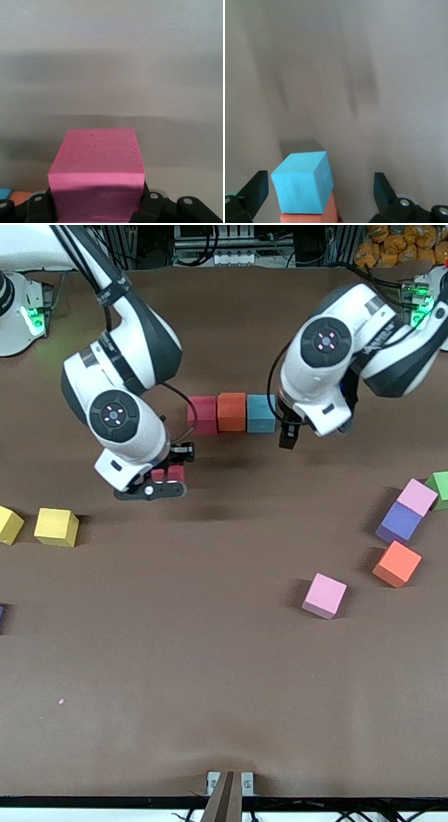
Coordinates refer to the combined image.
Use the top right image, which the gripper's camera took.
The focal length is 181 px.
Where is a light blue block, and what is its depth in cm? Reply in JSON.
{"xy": [303, 183], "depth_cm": 21.4}
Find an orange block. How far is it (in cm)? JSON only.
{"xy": [328, 214], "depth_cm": 25.6}
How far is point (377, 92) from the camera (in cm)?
22.9
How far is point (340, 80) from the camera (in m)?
0.238
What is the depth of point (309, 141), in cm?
27.1
